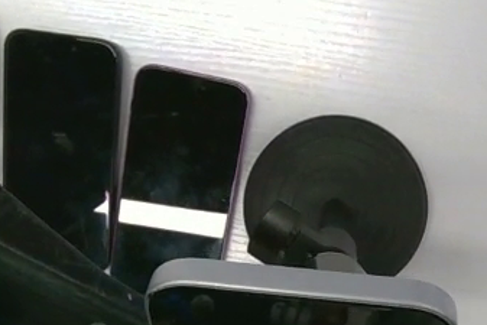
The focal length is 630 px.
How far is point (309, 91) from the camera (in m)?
0.376
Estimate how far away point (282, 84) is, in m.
0.375
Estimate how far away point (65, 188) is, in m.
0.389
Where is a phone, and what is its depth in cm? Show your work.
Pixel: (61, 67)
Edges: (3, 144), (114, 151)
Size in the image = √((114 − 3)² + (151 − 144)²) = 111 px
Real size ≈ 7.0 cm
Depth = focal length × real size ÷ size in the image = 630 × 7.0 ÷ 111 = 39.7 cm
